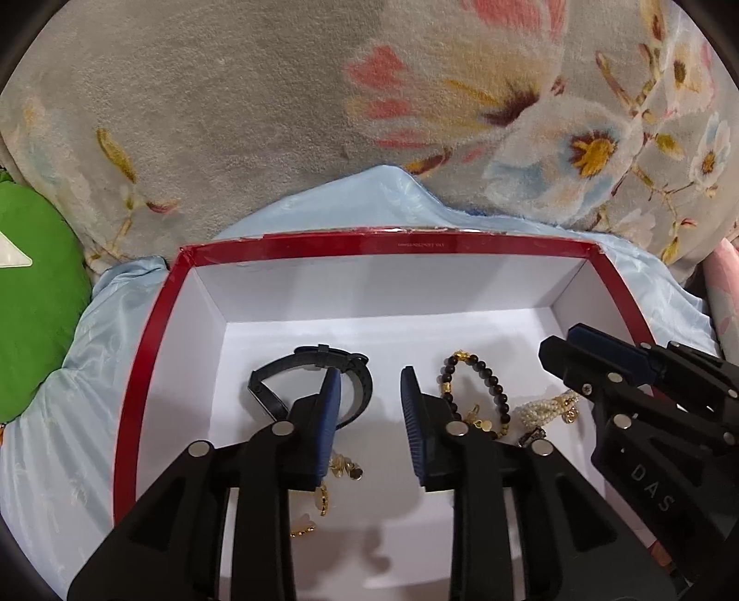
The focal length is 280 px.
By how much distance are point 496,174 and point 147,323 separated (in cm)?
31.5

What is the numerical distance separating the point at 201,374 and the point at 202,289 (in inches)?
2.46

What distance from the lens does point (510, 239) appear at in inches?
6.98

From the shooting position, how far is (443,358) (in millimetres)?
216

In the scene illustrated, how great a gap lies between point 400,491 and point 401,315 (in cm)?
13.9

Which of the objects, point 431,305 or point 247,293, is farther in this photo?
point 431,305

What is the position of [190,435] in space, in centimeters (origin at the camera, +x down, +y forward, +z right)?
(8.9, 14.4, -11.8)

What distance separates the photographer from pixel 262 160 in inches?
8.42

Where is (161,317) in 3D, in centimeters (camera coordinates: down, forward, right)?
(1.0, 13.5, -12.3)

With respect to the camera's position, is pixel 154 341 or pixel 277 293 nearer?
pixel 154 341

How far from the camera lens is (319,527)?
137mm

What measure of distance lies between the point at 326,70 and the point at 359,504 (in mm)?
295

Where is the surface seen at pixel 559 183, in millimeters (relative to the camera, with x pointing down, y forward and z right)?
(-130, 246, 212)

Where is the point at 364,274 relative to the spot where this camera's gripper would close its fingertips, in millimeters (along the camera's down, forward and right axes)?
(-52, 65, -3)

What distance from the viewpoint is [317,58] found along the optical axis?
14.2 centimetres

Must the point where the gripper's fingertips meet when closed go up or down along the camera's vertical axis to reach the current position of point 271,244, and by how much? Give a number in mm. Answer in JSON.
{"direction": "up", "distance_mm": 69}

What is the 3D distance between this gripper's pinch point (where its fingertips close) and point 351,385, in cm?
7.5

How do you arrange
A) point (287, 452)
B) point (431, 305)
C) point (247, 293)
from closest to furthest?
point (287, 452), point (247, 293), point (431, 305)

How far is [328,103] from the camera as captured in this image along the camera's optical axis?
6.97 inches

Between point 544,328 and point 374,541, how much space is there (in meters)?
0.23

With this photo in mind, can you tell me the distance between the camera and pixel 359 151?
0.22 m

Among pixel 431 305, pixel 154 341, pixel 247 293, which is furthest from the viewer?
pixel 431 305

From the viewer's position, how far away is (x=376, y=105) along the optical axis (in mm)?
182

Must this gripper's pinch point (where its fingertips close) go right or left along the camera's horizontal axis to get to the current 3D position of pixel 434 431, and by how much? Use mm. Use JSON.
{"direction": "right", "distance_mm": 20}

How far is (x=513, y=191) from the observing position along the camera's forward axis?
267 millimetres

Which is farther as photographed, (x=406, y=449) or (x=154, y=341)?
(x=406, y=449)

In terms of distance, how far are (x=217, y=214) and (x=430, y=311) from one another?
22.6 centimetres
